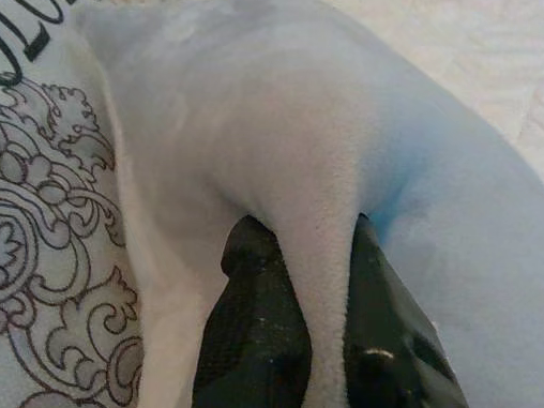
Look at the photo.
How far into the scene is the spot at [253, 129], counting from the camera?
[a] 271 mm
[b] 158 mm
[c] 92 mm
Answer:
c
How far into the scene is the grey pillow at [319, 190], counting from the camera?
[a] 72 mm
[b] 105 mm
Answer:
a
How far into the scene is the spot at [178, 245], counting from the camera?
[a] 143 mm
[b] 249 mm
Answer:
a
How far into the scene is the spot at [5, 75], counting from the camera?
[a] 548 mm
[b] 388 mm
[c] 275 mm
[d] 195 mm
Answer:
d
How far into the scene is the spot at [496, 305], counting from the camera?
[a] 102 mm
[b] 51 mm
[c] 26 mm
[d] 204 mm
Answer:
a
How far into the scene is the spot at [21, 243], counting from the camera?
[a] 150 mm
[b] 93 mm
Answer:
a
